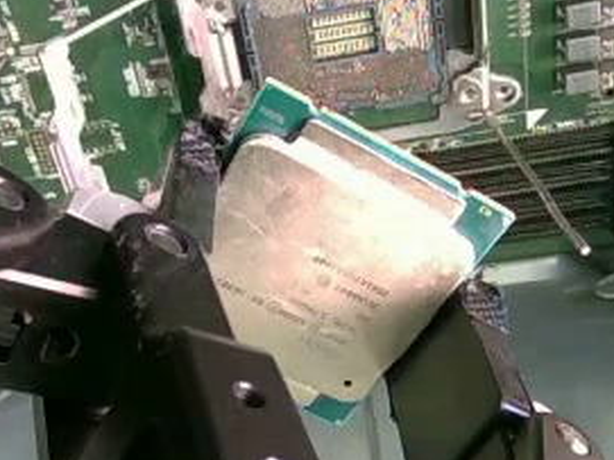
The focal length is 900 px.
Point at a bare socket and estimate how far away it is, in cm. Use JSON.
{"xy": [352, 7], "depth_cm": 26.2}
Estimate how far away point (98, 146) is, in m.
0.294
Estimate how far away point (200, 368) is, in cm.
9.1
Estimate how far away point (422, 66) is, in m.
0.272
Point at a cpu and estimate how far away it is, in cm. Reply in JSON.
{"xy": [338, 259], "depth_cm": 14.4}
